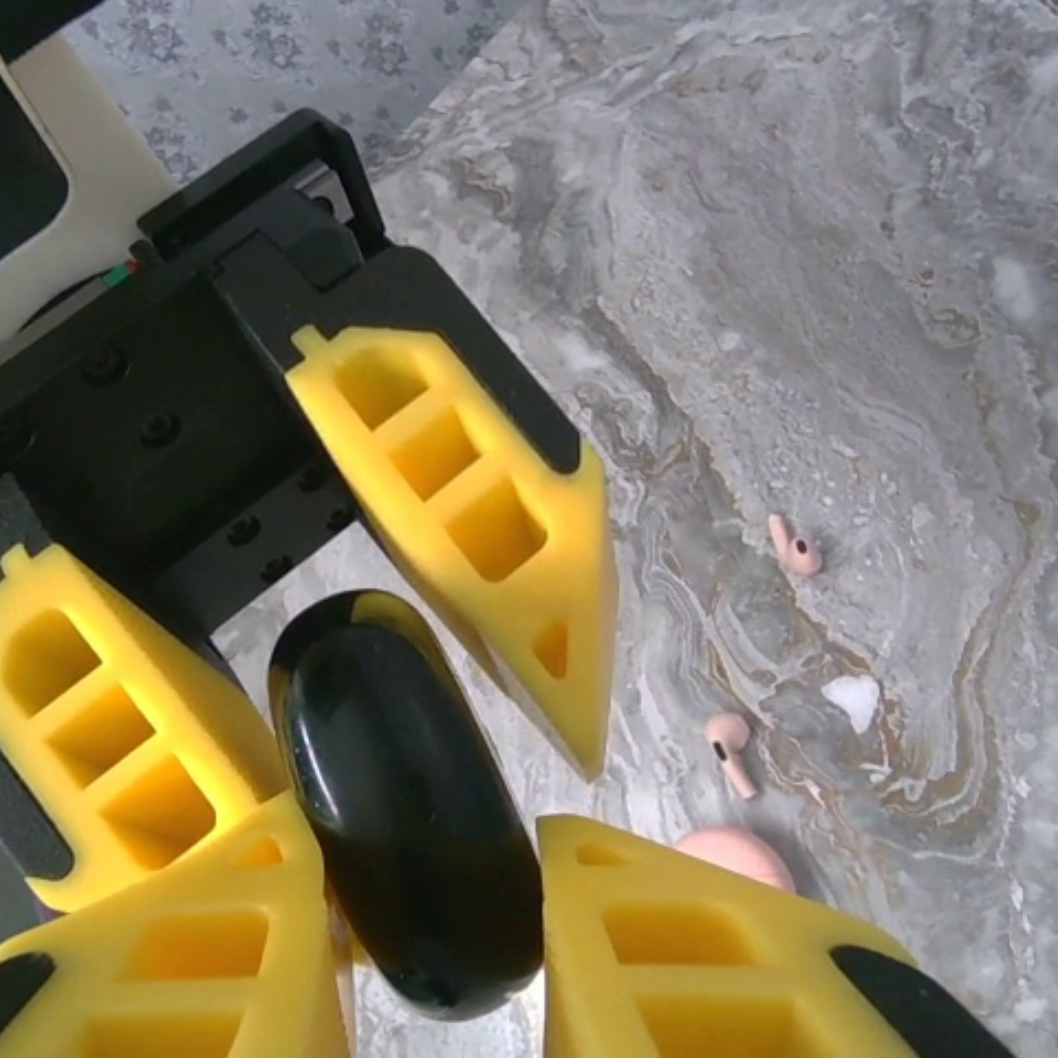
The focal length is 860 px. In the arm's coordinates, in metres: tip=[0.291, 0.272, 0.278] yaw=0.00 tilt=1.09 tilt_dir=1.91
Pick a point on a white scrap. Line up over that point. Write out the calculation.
White scrap: at (851, 693)
Going straight down, the gripper lands at: (440, 855)
Gap right in the image ~ 0.019 m
Gap up in the image ~ 0.093 m
Image right, in the arm's axes = (cos(yaw), sin(yaw)) = (cos(0.00), sin(0.00)) = (1.000, 0.000)
Image up, in the arm's axes = (-sin(yaw), cos(yaw)) = (0.000, 1.000)
Move = gap right * image right + gap up * image up = 0.019 * (1.000, 0.000) + 0.093 * (0.000, 1.000) = (0.019, 0.093) m
Target = tip + move = (0.291, 0.272) + (0.019, 0.093) = (0.310, 0.365) m
Distance to move = sqrt(0.019**2 + 0.093**2) = 0.095 m
Lined up already (within 0.02 m)? 0.095 >= 0.02, so no
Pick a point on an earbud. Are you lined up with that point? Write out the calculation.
Earbud: at (728, 732)
Going straight down, the gripper lands at: (440, 855)
Gap right in the image ~ -0.027 m, ignoring height (the point only appears right of the landing spot because of the viewpoint)
Gap up in the image ~ 0.083 m
Image right, in the arm's axes = (cos(yaw), sin(yaw)) = (cos(0.00), sin(0.00)) = (1.000, 0.000)
Image up, in the arm's axes = (-sin(yaw), cos(yaw)) = (0.000, 1.000)
Move = gap right * image right + gap up * image up = -0.027 * (1.000, 0.000) + 0.083 * (0.000, 1.000) = (-0.027, 0.083) m
Target = tip + move = (0.291, 0.272) + (-0.027, 0.083) = (0.264, 0.355) m
Distance to move = sqrt((-0.027)**2 + 0.083**2) = 0.087 m
Lined up (within 0.02 m)? 0.087 >= 0.02, so no
